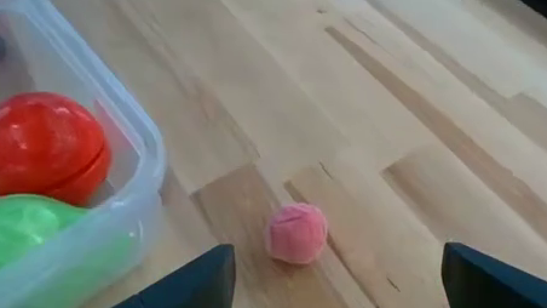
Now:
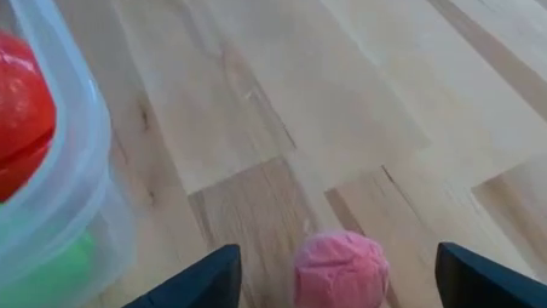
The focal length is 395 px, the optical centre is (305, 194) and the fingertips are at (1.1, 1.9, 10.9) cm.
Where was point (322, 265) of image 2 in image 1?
[285, 221]
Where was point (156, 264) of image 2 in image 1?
[173, 243]
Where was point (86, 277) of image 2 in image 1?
[125, 257]
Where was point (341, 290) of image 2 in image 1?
[298, 235]
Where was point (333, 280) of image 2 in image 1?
[293, 229]
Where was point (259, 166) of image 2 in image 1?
[236, 171]
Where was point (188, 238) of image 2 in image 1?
[192, 224]
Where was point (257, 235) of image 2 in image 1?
[241, 216]
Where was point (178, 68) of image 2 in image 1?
[168, 108]
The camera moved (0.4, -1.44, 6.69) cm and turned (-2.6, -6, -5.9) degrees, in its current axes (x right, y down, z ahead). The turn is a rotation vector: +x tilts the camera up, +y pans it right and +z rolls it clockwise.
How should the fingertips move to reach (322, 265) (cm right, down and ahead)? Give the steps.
Match in image 1: (285, 221)
Lens distortion: small
Corrected for the turn = (285, 221) rotated by (2.6, 6, 5.9) degrees = (325, 203)
Parallax in y = 203 - 265 = -62 px
Pixels from centre = 203 - 194 = 9 px
Depth = (focal length * move down - pixels from centre * move ahead) / parallax = (395 * (-1.44) - 9 * 6.69) / (-62) = (-568.8 - 60.21) / (-62) = -629.01 / (-62) = 10.1 cm
Right of the camera = (x - centre x) * depth / focal length = (322 - 305) * 10.1 / 395 = 0.4 cm
Down from the camera = (y - centre y) * depth / focal length = (265 - 194) * 10.1 / 395 = 1.8 cm
From the fingertips = (right, down, depth) - fingertips = (0.4, 1.8, 10.1) - (1.1, 1.9, 10.9) = (-0.7, -0.1, -0.8) cm
Would closing now pinch that exact spot? yes
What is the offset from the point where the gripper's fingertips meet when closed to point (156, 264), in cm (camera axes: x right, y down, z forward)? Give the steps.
Match in image 1: (173, 243)
Lens distortion: small
Corrected for the turn = (173, 243) rotated by (2.6, 6, 5.9) degrees = (215, 212)
Parallax in x = 215 - 156 = 59 px
Pixels from centre = 215 - 305 = -90 px
Depth = (focal length * move right - pixels from centre * move ahead) / parallax = (395 * 0.4 - (-90) * 6.69) / 59 = (158 - (-602.1)) / 59 = 760.1 / 59 = 12.9 cm
Right of the camera = (x - centre x) * depth / focal length = (156 - 305) * 12.9 / 395 = -4.9 cm
Down from the camera = (y - centre y) * depth / focal length = (264 - 194) * 12.9 / 395 = 2.3 cm
From the fingertips = (right, down, depth) - fingertips = (-4.9, 2.3, 12.9) - (1.1, 1.9, 10.9) = (-6.0, 0.4, 2.0) cm
Would closing now pinch that exact spot? no
